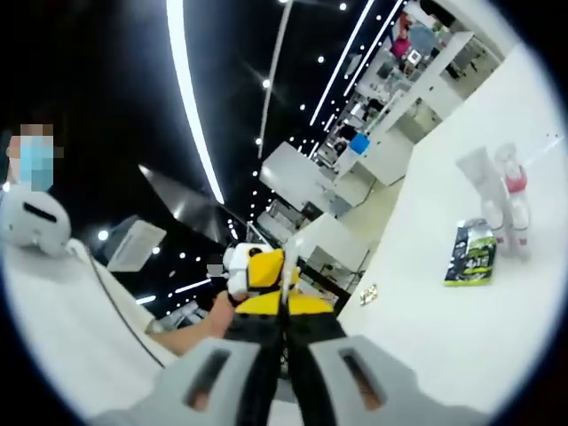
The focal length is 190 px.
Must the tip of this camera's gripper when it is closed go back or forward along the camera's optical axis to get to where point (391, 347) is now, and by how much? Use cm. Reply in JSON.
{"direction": "forward", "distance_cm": 11.8}

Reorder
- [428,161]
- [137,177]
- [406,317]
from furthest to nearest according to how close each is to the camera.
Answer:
1. [137,177]
2. [428,161]
3. [406,317]

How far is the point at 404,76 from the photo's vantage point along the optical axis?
76.15 inches

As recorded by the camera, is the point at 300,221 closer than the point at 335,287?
No

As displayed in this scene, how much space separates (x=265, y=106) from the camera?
308.0cm

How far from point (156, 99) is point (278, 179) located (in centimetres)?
362.5

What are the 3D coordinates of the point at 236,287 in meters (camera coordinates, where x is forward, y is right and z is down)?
(0.177, -0.051, 0.079)

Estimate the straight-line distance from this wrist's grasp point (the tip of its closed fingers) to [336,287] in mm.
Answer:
811

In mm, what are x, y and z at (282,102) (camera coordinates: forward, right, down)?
(3597, -56, -2386)

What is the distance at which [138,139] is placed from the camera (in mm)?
1556

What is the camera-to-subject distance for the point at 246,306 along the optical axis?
0.088m

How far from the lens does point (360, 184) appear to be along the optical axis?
3.608 meters

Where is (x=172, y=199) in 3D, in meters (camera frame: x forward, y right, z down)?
(0.649, -0.452, -0.047)

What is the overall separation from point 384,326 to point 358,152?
2.912m

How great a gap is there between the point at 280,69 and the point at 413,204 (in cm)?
334.8

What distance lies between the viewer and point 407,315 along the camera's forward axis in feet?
0.906

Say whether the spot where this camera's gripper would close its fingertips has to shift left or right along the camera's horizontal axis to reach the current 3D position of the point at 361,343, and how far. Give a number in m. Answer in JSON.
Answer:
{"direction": "right", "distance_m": 0.016}

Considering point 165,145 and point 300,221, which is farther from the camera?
point 300,221

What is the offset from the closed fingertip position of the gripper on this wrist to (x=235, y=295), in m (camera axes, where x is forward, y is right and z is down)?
(0.056, -0.065, 0.036)

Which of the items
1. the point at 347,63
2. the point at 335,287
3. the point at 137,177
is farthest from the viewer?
the point at 347,63

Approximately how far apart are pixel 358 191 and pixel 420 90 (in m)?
2.417

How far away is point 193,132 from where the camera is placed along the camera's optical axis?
1897 millimetres

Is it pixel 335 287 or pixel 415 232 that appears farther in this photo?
pixel 335 287

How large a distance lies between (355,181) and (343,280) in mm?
2235

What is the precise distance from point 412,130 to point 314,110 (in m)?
3.309

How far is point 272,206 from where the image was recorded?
5191 millimetres

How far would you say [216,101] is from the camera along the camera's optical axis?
7.198 ft
